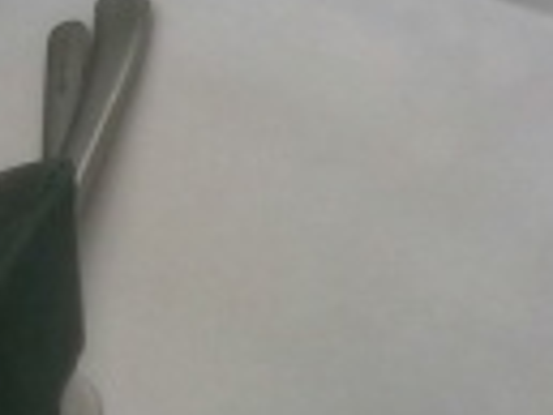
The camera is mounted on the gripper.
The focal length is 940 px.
- checking depth order, point <430, 160> or point <45, 327> nearer the camera?
A. point <430, 160>
B. point <45, 327>
- B
- Is point <413, 139> nearer to the camera than point <417, 331>, or the other way round?
A. point <413, 139>
B. point <417, 331>
- B
- What is the distance between point <113, 352> and point <53, 2>, measured point to point?
A. 42.8 centimeters
B. 8.5 centimeters
C. 25.0 centimeters
D. 14.6 centimeters
- D
- Could you check which is nearer to the camera, point <113, 352> or point <53, 2>?
A. point <113, 352>
B. point <53, 2>
- A
- Give me the depth of point <199, 104>.
A. 12.9 centimeters
B. 54.2 centimeters
C. 26.4 centimeters
D. 111.2 centimeters
- C
